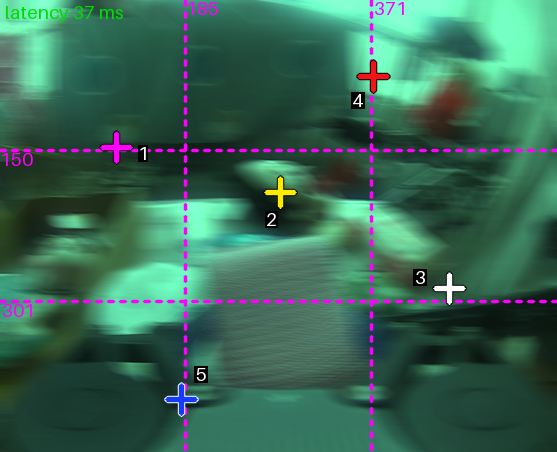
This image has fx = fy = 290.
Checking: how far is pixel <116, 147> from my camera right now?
I'd say 145.0 centimetres.
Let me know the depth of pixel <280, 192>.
The depth is 51.6 centimetres.
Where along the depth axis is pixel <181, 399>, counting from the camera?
5.6 centimetres or so.
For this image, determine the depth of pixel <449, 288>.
Looks like 109.0 centimetres.
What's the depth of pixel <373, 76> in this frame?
Looks like 151.4 centimetres.
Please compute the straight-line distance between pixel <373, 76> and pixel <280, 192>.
Best guess: 144.2 centimetres.
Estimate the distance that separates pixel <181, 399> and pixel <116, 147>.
About 175.4 centimetres apart.
